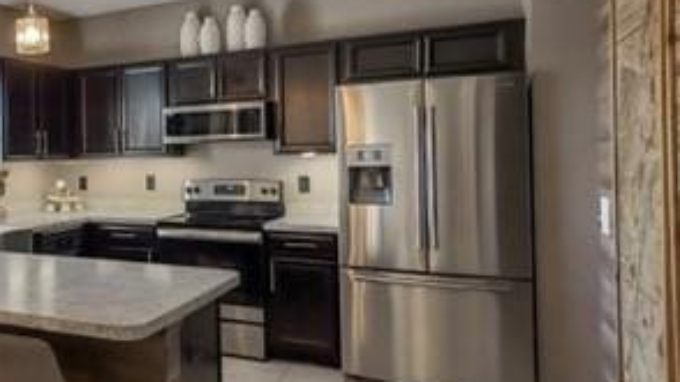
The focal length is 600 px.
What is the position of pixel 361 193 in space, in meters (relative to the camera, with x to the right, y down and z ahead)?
(0.09, 0.01, 3.75)

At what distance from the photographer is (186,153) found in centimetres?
482

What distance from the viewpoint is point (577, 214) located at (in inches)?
138

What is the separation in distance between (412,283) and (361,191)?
1.96 ft

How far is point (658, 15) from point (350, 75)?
2624mm

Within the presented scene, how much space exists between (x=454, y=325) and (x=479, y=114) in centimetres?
116

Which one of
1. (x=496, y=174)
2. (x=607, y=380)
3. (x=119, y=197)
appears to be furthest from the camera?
(x=119, y=197)

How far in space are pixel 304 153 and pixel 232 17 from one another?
3.82 feet

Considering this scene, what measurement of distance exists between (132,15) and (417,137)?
2.80 metres

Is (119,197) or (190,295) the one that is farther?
(119,197)

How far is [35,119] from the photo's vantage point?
4408 millimetres

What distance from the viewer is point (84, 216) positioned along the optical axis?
4.56m

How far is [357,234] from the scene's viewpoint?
3741mm

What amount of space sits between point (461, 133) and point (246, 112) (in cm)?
159

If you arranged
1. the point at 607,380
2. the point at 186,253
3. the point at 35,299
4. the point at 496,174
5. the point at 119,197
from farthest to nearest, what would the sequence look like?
the point at 119,197 > the point at 186,253 > the point at 496,174 > the point at 607,380 > the point at 35,299

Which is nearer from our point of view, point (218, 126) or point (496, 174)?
point (496, 174)

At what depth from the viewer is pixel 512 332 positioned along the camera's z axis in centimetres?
356

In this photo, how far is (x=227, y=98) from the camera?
443 centimetres

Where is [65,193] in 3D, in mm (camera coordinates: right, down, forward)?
(-2473, 26, 5063)

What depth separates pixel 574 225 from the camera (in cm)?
351

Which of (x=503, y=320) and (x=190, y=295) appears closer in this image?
(x=190, y=295)

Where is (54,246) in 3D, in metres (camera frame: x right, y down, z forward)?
(-2.12, 0.42, 4.17)

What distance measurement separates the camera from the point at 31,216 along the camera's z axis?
4.54 meters
